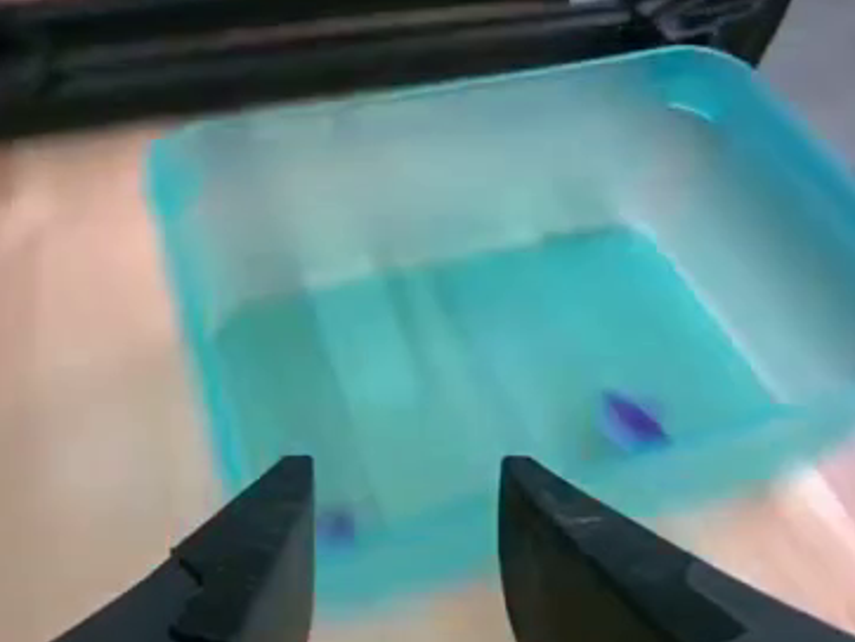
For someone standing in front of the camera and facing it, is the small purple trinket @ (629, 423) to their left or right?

Left.

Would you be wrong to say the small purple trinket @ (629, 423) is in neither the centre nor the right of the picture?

Yes.

